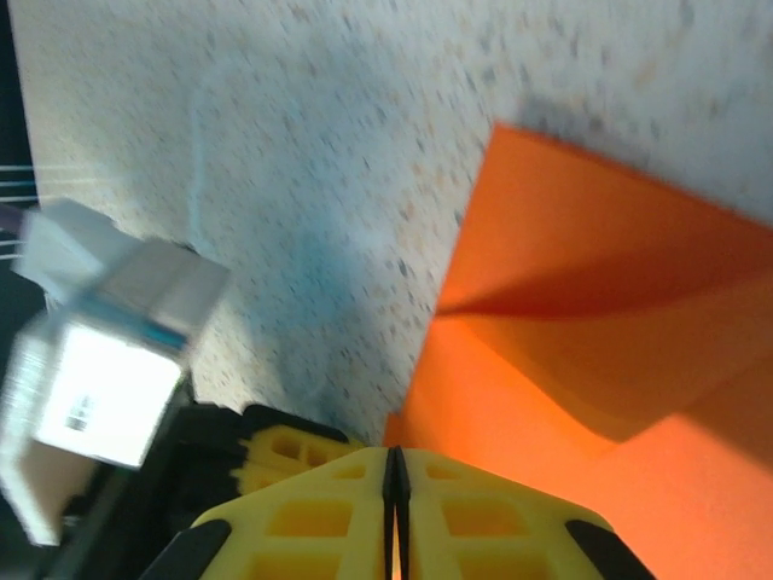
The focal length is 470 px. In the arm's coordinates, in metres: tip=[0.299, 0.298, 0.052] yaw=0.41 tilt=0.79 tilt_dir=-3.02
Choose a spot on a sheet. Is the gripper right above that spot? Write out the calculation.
Sheet: pixel (580, 361)
Where the gripper would land: (512, 395)
Error right in the picture ≈ 0.017 m
Error up in the picture ≈ 0.014 m
Picture right, in the arm's axes = (cos(yaw), sin(yaw)) = (cos(0.41), sin(0.41)) = (0.917, 0.399)
Picture up, in the arm's axes = (-sin(yaw), cos(yaw)) = (-0.399, 0.917)
Move = error right × picture right + error up × picture up = 0.017 × (0.917, 0.399) + 0.014 × (-0.399, 0.917) = (0.010, 0.020) m
New position = tip + move = (0.299, 0.298) + (0.010, 0.020) = (0.309, 0.318) m
Length of the move = √(0.010² + 0.020²) = 0.022 m
Lined up (within 0.02 m)? 0.022 ≥ 0.02, so no
